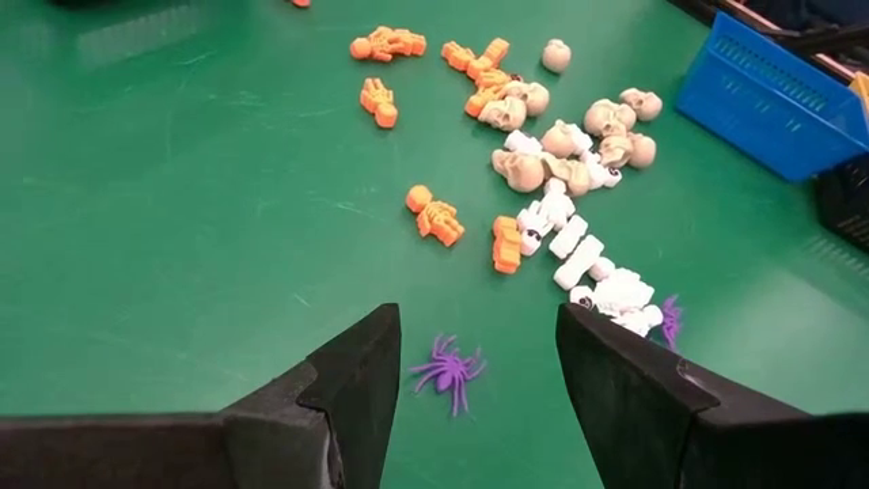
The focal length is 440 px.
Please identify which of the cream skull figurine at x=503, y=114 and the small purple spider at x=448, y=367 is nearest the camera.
The small purple spider is closer.
